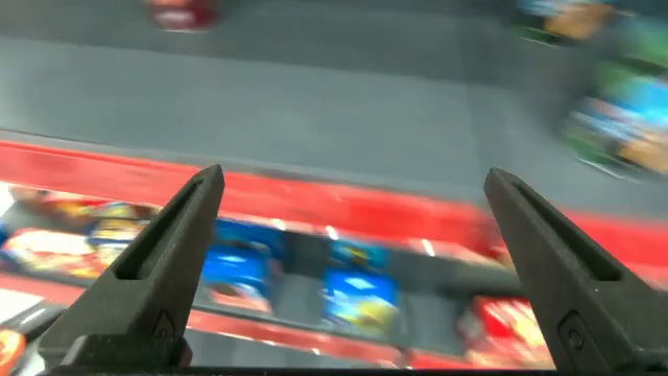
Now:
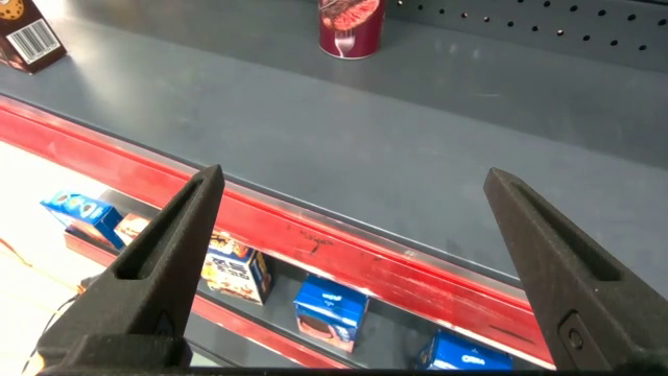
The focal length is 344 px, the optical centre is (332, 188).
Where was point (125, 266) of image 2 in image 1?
on the gripper
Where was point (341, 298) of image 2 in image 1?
[246, 259]
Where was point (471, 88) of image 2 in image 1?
[298, 40]
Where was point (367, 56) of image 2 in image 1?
[206, 26]
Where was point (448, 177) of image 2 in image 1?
[269, 111]
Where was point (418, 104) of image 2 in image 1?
[248, 59]
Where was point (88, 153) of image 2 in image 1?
out of view
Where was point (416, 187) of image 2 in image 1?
[240, 124]
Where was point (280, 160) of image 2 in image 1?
[113, 121]
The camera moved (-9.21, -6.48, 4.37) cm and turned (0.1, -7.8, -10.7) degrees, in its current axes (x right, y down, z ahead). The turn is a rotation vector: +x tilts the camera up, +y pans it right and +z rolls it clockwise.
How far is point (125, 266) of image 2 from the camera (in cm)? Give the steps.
In image 1: it moves with the camera, so can't triangulate
Depth by eye ~ 8.0 cm
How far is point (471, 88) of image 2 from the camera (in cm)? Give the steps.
In image 1: (298, 40)
Lens distortion: small
With the camera's turn undone = (298, 40) rotated by (-0.1, 7.8, 10.7) degrees = (373, 41)
Disparity in x = 373 - 471 = -98 px
Pixels from centre = 373 - 332 = 41 px
Depth = (focal length * move right - pixels from centre * move ahead) / disparity = (344 * (-9.21) - 41 * 4.37) / (-98) = (-3168.24 - 179.17) / (-98) = -3347.41 / (-98) = 34.2 cm
